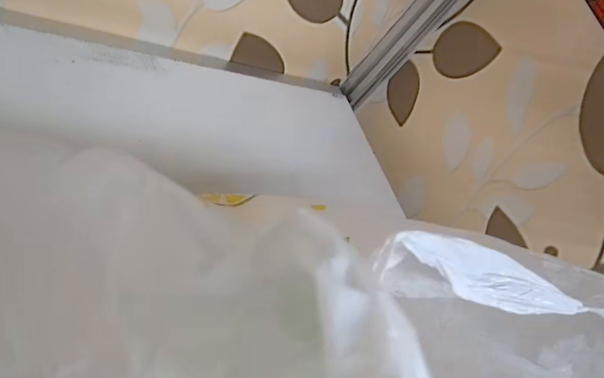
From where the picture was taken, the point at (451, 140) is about 74 centimeters away.
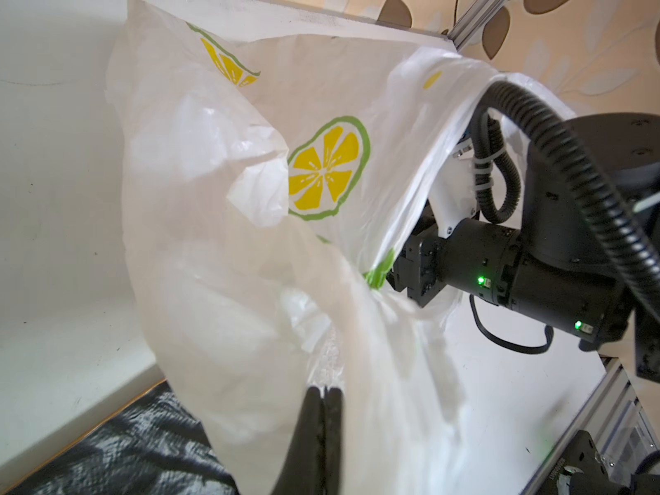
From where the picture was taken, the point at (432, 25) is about 60 centimeters away.
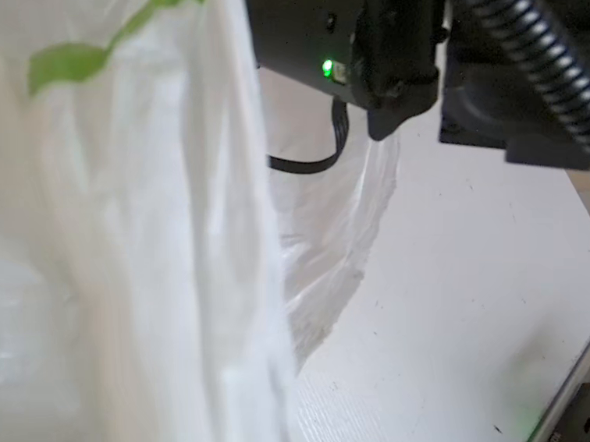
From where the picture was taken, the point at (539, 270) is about 56 centimeters away.
